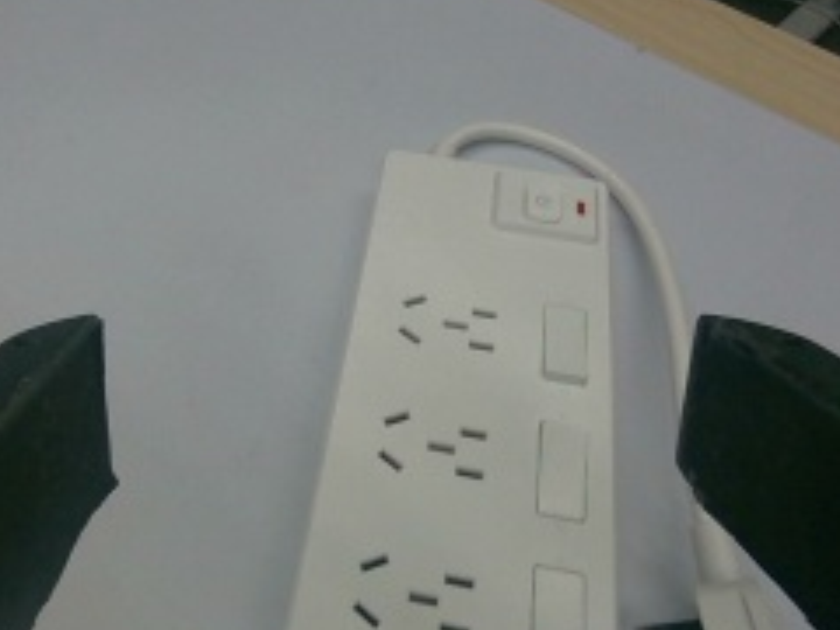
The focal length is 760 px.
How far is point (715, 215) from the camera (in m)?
0.311
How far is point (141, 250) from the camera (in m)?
0.296
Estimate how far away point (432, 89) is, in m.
0.352
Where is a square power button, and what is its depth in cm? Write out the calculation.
Position in the image: (544, 204)
Edge pixels: (495, 198), (595, 212)
Apparent span = √((595 - 495)² + (212 - 198)²) = 101 px
Actual span ≈ 3.7 cm
Depth = focal length × actual span / apparent span = 760 × 3.7 / 101 = 27.8 cm
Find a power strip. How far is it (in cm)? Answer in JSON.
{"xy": [453, 617], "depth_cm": 19.9}
